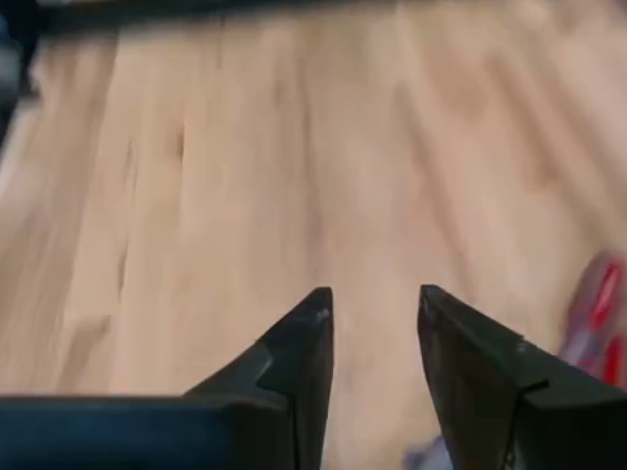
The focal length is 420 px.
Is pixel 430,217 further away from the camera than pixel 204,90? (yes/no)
No
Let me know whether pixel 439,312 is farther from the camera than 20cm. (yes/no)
No
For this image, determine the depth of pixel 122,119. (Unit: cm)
Around 45.7cm.
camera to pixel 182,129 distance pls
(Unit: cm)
Pixel 182,129 sits about 44.0cm away.
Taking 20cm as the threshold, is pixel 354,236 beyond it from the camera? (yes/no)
Yes
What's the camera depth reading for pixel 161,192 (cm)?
It's about 39.9cm away.
